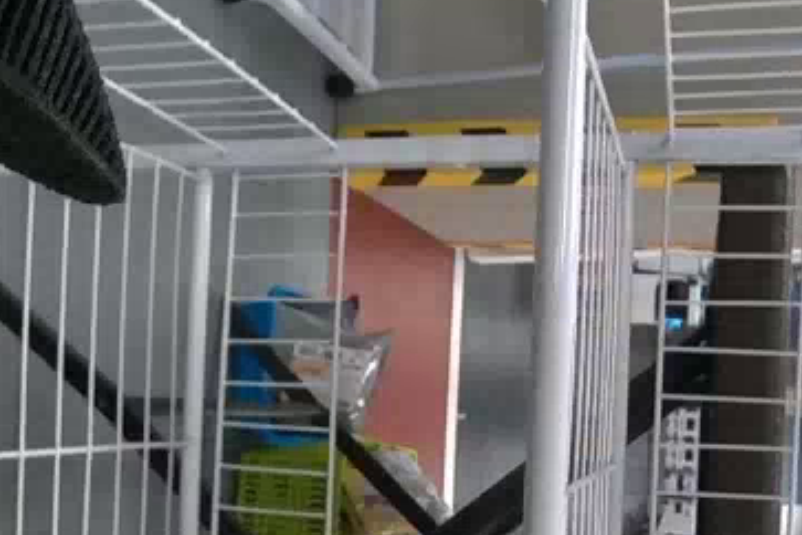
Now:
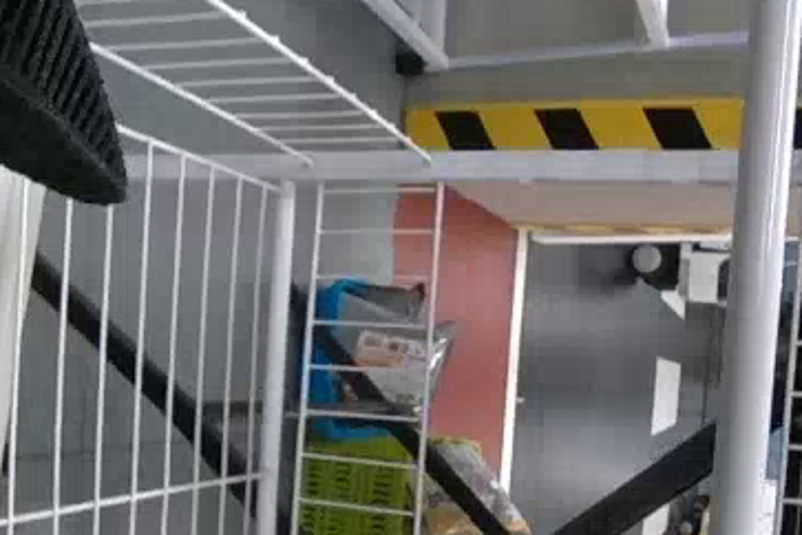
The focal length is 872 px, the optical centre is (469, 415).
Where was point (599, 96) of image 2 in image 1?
[521, 116]
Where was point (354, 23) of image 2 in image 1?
[288, 50]
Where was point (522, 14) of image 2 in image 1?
[452, 41]
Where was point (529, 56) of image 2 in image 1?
[459, 80]
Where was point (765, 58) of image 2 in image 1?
[555, 7]
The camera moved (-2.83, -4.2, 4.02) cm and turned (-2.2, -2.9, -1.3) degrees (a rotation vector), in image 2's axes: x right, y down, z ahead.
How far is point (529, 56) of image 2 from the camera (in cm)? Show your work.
Same point in image 1: (459, 80)
Lens distortion: small
With the camera's turn undone = (459, 80) rotated by (2.2, 2.9, 1.3) degrees = (511, 41)
Parallax in x = 511 - 529 = -18 px
Pixels from centre = 511 - 469 = 42 px
Depth = (focal length · move right - pixels from centre · move ahead) / parallax = (872 · (-2.83) - 42 · 4.02) / (-18) = (-2467.76 - 168.84) / (-18) = -2636.6 / (-18) = 146.5 cm
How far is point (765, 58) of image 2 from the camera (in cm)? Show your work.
Same point in image 1: (555, 7)
Lens distortion: small
With the camera's turn undone = (555, 7) rotated by (2.2, 2.9, 1.3) degrees = (612, -35)
Parallax in x = 612 - 765 = -153 px
Pixels from centre = 612 - 469 = 143 px
Depth = (focal length · move right - pixels from centre · move ahead) / parallax = (872 · (-2.83) - 143 · 4.02) / (-153) = (-2467.76 - 574.86) / (-153) = -3042.62 / (-153) = 19.9 cm
